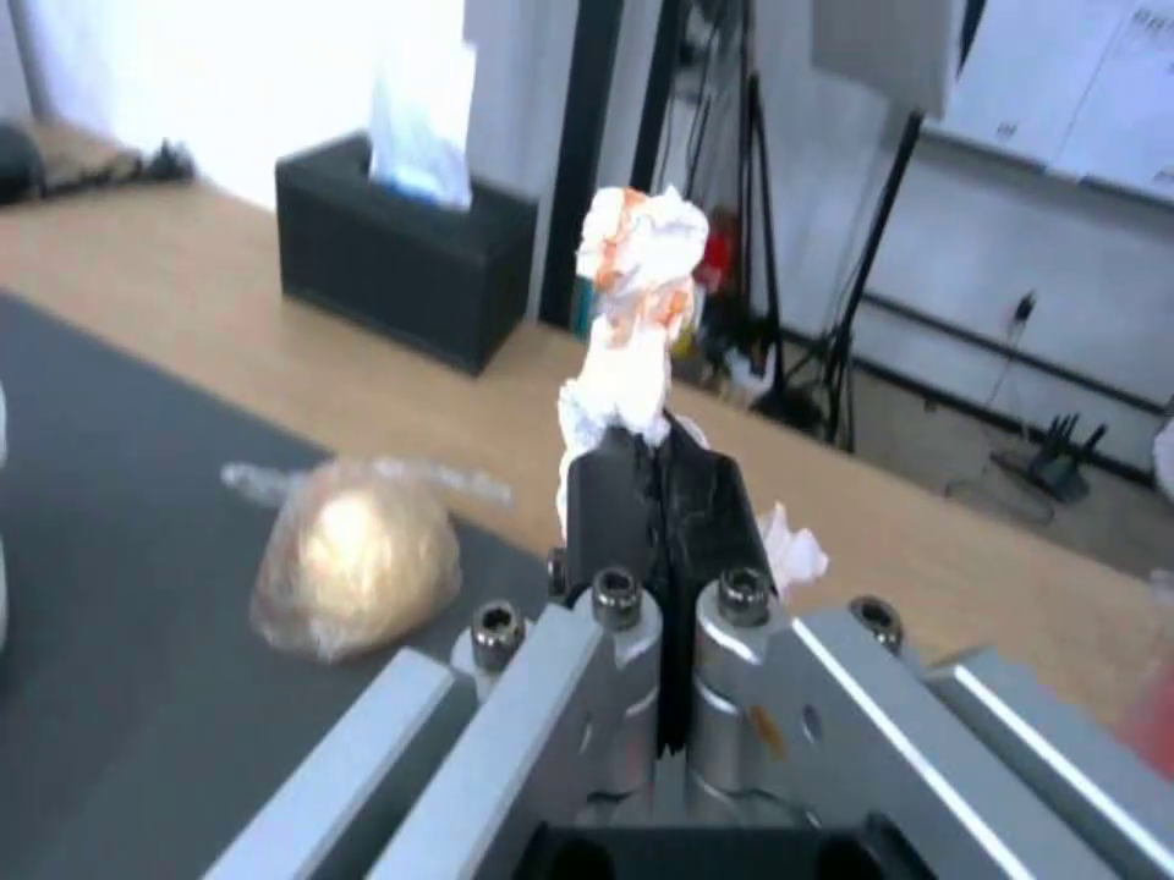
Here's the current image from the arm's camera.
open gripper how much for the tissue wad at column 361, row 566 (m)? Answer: 0.101 m.
